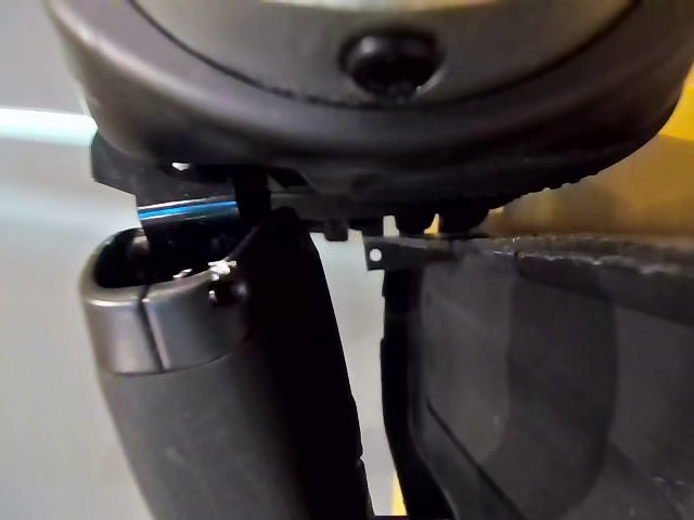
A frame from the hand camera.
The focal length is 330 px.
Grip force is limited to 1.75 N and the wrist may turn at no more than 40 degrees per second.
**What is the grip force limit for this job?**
1.75 N

**What distance is the spot at (x=511, y=195) from the camera at?**
That's 8.2 centimeters.

**How far off is the dark housing wall at (x=542, y=368) from whoever took this picture?**
I'd estimate 6.4 centimeters.

**how far away is the spot at (x=401, y=195) from the camera in this shot**
Estimated at 7.6 centimeters.

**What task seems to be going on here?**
No clear task can be made out, as the view is mostly filled with dark parts up close and nothing is plainly being handled.

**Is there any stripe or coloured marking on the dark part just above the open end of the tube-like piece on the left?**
Yes, there is a thin, shiny blue stripe across it.

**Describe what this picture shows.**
It is a blurry close-up of a rounded dark part with a screw at the top, a dark tube-like piece at the lower left and a dark panel at the lower right, with pale grey and yellow areas behind.

**the depth at the spot at (x=438, y=480)?**
It's about 9.4 centimeters away.

